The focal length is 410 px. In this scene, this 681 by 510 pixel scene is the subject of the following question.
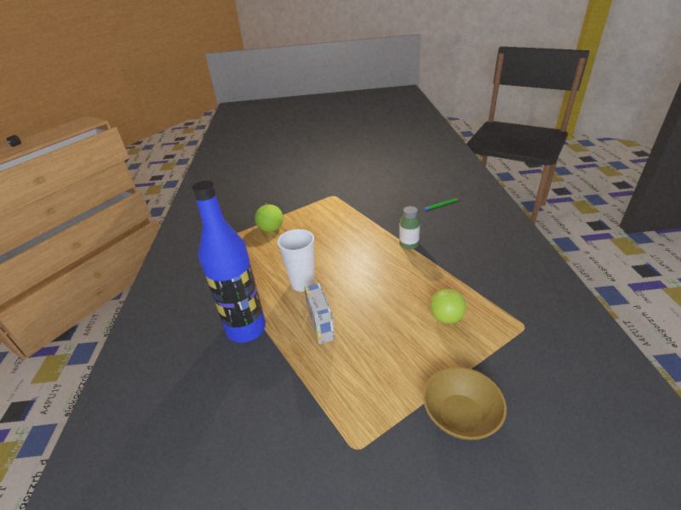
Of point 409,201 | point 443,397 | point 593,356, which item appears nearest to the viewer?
point 443,397

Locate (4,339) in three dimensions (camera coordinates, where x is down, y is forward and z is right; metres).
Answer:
(0.352, 1.695, -1.397)

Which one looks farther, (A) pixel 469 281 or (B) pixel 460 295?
(A) pixel 469 281

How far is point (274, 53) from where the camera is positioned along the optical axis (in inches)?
71.08

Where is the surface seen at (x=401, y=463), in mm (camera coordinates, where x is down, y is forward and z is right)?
(285, 555, 83)

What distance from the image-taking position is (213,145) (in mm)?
1501

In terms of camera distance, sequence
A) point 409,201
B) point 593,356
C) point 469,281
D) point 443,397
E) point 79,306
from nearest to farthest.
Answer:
point 443,397, point 593,356, point 469,281, point 409,201, point 79,306

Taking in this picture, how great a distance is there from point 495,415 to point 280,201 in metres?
0.779

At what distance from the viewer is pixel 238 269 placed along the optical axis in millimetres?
653

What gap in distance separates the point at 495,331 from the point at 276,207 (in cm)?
57.2

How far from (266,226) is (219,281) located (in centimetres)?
35.4

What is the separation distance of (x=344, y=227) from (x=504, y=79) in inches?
66.86

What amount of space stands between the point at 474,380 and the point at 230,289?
1.344 ft

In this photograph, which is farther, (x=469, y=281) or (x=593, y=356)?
(x=469, y=281)

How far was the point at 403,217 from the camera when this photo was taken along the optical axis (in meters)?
0.896

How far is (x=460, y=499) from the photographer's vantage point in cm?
51.5

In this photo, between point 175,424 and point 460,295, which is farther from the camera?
point 460,295

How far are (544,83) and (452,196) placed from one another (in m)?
1.443

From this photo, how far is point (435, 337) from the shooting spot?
72.2 centimetres

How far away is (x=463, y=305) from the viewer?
71.8 centimetres

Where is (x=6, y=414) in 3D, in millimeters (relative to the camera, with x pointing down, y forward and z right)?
(609, 1554, -1274)

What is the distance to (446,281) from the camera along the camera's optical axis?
2.741 feet

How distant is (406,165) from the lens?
1269 mm
